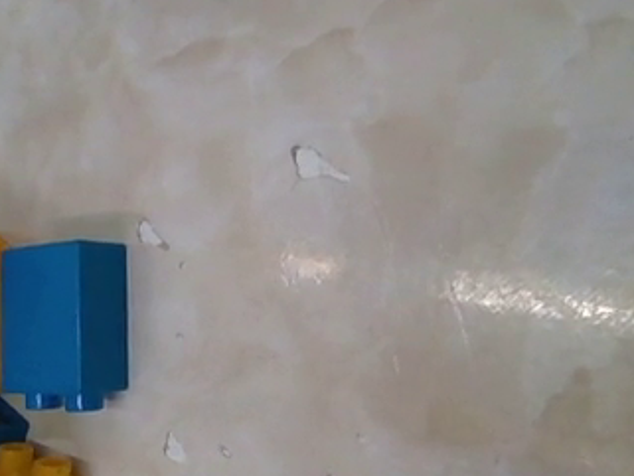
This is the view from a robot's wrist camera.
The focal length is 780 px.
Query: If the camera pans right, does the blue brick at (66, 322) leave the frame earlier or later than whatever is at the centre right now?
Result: Earlier.
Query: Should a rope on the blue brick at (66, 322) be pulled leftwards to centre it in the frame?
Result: No.
